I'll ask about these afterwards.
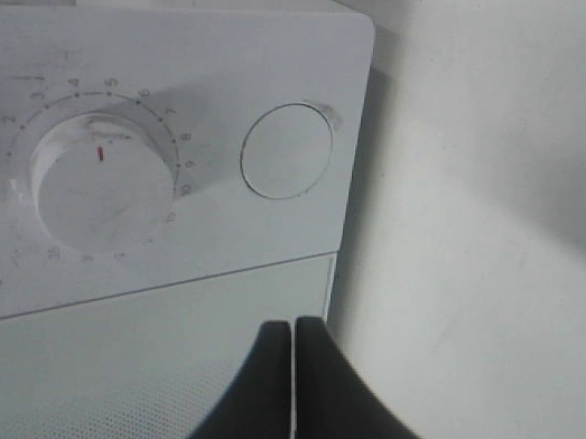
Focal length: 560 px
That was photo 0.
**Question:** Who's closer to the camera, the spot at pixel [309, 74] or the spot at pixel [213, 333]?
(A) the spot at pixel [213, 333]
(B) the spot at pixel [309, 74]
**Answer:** B

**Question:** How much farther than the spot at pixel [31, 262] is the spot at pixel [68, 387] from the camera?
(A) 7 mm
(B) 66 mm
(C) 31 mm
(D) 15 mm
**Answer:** C

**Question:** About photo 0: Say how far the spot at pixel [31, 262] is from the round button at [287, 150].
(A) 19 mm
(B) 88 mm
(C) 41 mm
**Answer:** B

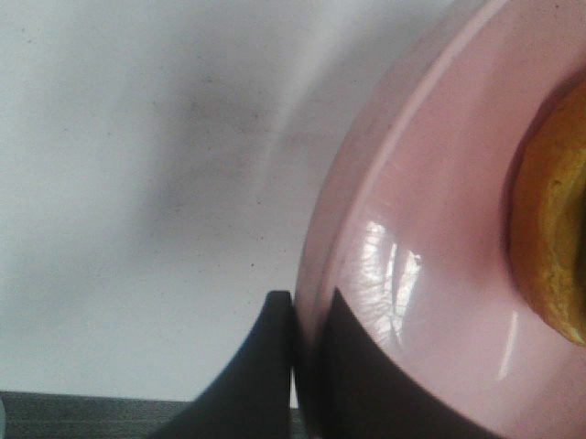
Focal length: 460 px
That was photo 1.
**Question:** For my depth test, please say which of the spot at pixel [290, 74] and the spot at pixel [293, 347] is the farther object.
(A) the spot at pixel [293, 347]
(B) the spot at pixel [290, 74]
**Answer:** B

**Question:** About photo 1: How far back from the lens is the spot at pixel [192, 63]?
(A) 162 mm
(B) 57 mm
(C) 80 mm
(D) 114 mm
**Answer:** A

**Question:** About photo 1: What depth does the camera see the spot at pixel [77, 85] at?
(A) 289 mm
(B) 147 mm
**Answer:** B

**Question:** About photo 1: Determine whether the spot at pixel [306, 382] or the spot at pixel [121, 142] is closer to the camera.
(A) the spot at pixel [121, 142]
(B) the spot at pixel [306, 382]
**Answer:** B

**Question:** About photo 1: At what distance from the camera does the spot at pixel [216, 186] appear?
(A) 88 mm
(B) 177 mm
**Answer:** B

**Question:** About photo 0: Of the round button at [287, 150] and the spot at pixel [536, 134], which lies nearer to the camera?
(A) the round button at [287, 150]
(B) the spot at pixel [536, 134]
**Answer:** B

